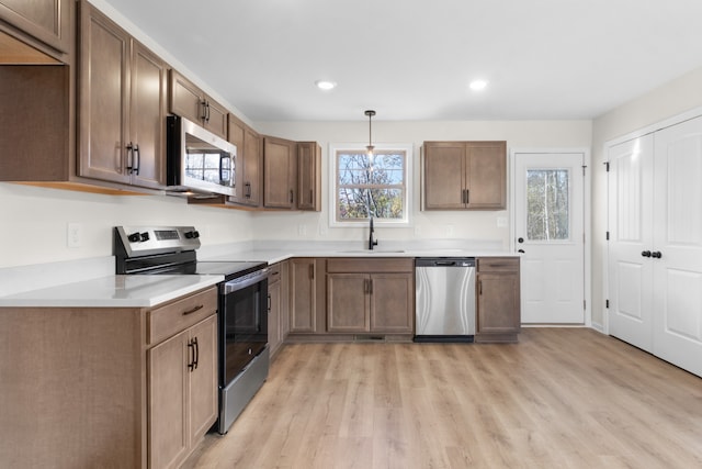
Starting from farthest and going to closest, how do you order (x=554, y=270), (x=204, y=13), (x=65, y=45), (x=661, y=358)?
(x=554, y=270) > (x=661, y=358) > (x=204, y=13) > (x=65, y=45)

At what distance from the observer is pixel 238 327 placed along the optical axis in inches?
93.4

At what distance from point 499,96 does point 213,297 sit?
10.3 feet

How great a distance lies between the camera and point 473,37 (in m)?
2.52

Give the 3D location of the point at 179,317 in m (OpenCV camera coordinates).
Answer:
(-0.77, 0.38, 1.72)

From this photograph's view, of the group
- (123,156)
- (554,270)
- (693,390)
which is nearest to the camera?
(123,156)

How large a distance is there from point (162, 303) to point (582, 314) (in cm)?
450

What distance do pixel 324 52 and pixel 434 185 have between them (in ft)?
6.52

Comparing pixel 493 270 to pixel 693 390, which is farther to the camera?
pixel 493 270

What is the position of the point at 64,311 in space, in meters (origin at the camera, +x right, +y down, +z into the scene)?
(-1.10, 0.30, 1.46)

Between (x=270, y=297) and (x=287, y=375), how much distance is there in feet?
2.12

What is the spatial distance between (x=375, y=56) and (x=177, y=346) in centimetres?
233

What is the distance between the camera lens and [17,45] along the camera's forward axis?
53.2 inches

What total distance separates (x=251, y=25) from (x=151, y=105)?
0.83m

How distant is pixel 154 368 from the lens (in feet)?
5.03

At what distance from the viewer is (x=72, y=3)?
1.53 metres

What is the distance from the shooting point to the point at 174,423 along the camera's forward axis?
1687 millimetres

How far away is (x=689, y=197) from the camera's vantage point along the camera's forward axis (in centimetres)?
304

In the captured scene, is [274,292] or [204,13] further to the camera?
[274,292]

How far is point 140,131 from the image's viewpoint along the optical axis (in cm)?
196

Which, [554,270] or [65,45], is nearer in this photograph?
[65,45]

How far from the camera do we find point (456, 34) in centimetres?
248

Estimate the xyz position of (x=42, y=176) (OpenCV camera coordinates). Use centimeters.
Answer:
(-122, -23, 151)
